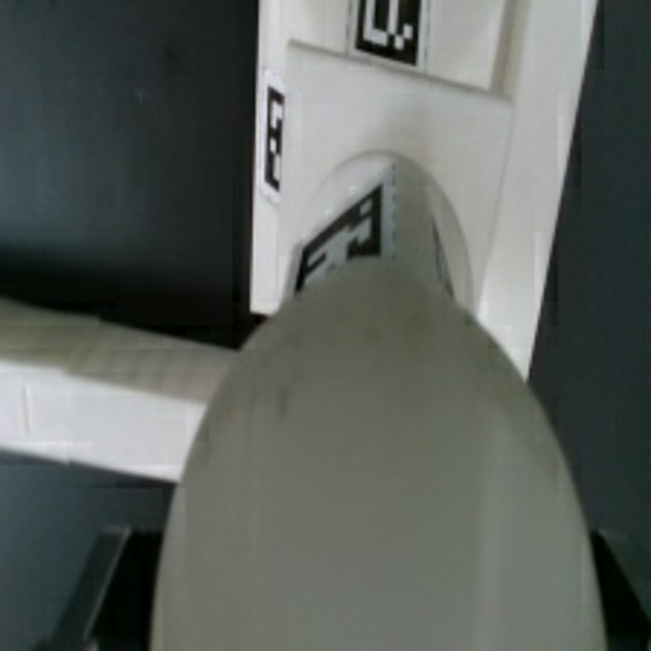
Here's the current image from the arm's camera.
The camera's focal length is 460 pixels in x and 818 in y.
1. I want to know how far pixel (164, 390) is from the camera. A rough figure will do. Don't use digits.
Eighteen centimetres
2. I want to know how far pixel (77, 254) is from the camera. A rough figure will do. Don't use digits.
Nineteen centimetres
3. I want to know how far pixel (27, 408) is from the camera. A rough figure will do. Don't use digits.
Seventeen centimetres
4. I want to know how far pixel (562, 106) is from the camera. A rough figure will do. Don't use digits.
Fifteen centimetres
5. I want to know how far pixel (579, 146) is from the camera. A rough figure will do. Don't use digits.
Eighteen centimetres
